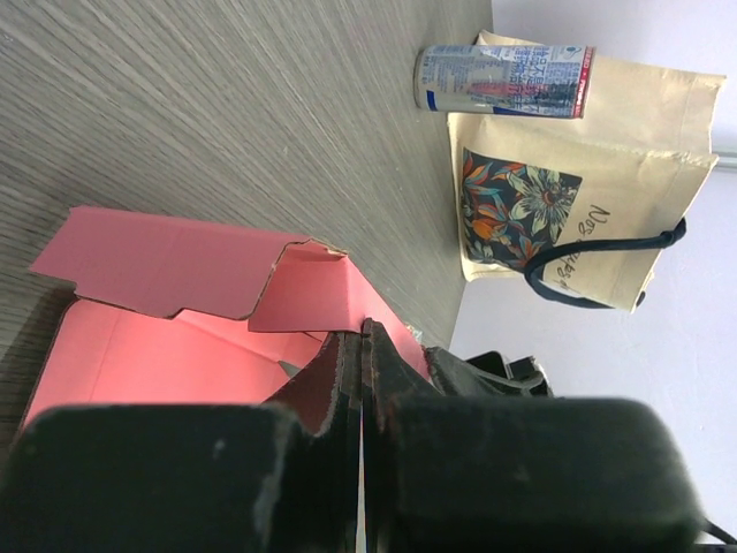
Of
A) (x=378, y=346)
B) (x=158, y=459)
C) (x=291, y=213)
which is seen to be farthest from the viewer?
(x=291, y=213)

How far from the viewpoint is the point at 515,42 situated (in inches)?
20.56

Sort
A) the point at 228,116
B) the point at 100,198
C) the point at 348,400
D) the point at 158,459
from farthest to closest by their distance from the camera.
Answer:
1. the point at 228,116
2. the point at 100,198
3. the point at 348,400
4. the point at 158,459

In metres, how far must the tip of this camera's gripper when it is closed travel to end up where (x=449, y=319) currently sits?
0.566

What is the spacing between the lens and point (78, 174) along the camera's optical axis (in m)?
0.135

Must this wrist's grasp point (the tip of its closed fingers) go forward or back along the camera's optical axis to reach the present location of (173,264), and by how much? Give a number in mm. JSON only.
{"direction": "back", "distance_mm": 35}

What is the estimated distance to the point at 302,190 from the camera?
251 mm

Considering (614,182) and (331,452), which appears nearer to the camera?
(331,452)

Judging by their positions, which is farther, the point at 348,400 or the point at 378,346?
the point at 378,346

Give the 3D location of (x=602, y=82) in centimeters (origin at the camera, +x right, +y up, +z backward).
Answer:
(24.9, 21.0, -47.8)

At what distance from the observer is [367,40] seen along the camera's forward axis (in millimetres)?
287

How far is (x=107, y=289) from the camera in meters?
0.112

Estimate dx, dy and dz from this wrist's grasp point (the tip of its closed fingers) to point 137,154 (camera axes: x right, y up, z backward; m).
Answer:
(-0.075, 0.060, -0.003)

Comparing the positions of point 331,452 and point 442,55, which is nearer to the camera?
point 331,452

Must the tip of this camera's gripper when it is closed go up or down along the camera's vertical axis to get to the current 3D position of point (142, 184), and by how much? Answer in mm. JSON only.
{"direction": "up", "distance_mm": 51}

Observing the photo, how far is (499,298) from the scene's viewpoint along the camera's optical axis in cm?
78.3

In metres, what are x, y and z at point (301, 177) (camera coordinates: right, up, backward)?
(-0.037, 0.055, -0.247)

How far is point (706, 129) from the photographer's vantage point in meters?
0.449

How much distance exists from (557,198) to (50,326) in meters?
0.482

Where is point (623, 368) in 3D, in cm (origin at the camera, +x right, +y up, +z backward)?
(39.3, -13.8, -69.5)

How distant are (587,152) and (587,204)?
5.8 cm

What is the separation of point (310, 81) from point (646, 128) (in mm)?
370

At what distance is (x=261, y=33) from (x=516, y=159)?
36.1 centimetres

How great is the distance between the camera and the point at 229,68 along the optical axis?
0.183 m

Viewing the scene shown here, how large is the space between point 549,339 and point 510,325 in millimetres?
65

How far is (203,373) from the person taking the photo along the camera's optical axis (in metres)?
0.195

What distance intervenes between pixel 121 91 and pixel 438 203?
1.328 ft
